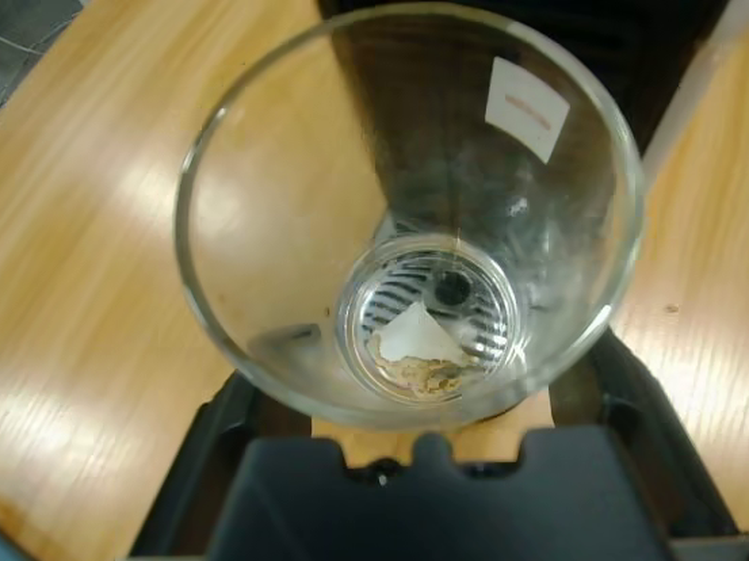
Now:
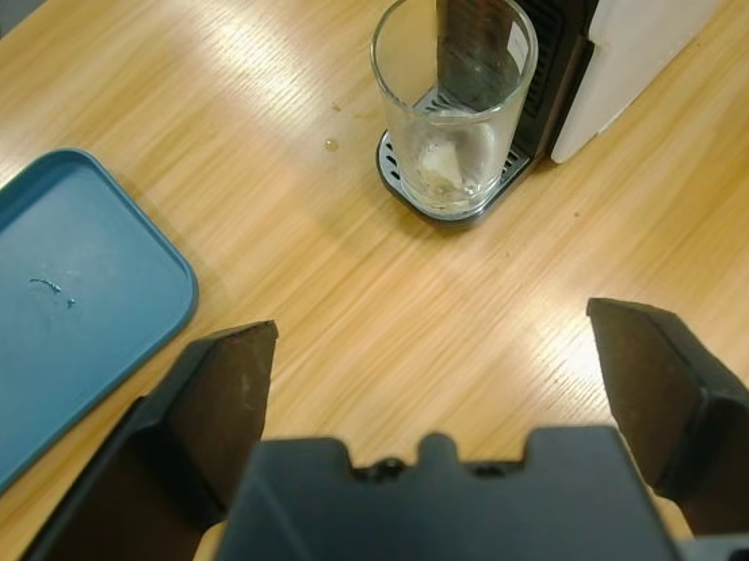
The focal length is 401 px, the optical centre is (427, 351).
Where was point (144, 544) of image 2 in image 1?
on the gripper
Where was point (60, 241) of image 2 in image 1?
out of view
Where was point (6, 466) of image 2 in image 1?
out of view
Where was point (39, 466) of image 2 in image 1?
out of view
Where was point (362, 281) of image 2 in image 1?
hidden
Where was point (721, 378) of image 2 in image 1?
on the gripper
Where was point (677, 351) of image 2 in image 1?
on the gripper
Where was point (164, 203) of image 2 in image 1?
[58, 524]
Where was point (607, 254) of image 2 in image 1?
out of view
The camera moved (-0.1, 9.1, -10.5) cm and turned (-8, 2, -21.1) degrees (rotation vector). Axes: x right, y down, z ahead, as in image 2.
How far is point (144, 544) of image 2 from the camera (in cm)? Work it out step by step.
In image 1: it moves with the camera, so can't triangulate
Depth by eye ≈ 7.2 cm
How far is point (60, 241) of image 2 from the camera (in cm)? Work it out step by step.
In image 1: out of view, so can't triangulate
Depth by eye ≈ 27.5 cm
